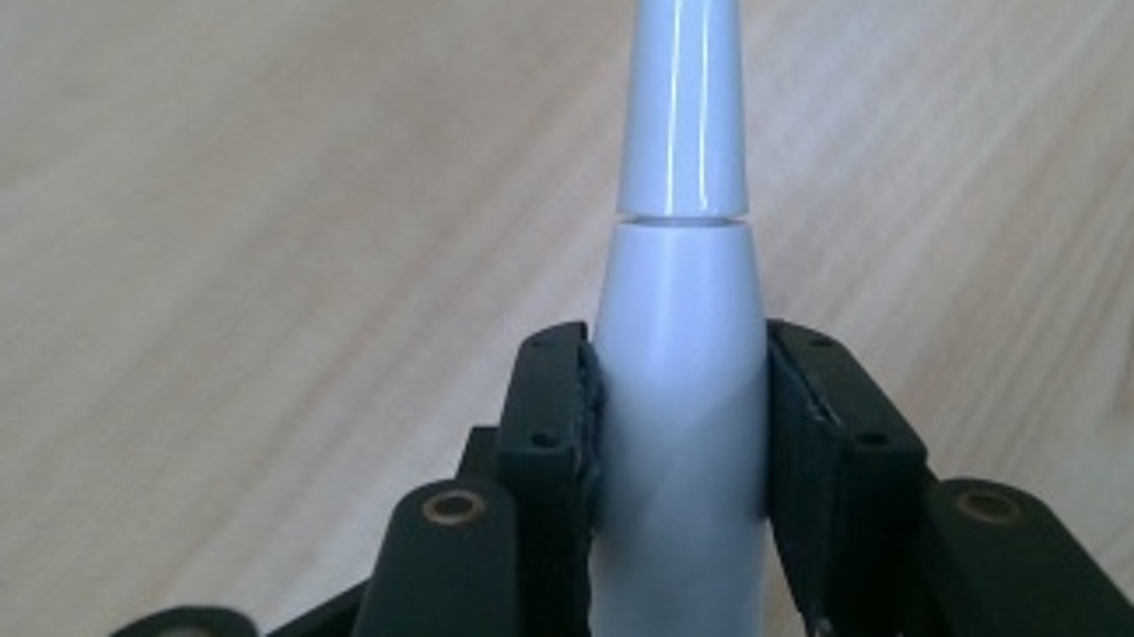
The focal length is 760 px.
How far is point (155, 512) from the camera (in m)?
0.167
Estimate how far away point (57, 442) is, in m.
0.173
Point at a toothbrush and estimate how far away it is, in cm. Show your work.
Position in the image: (680, 323)
Opposite edges: (596, 341), (764, 344)
Span in the image = √((764 − 596)² + (344 − 341)²) = 168 px
True span ≈ 2.0 cm
Depth = focal length × true span ÷ span in the image = 760 × 2.0 ÷ 168 = 9.0 cm
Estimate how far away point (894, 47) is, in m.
0.162
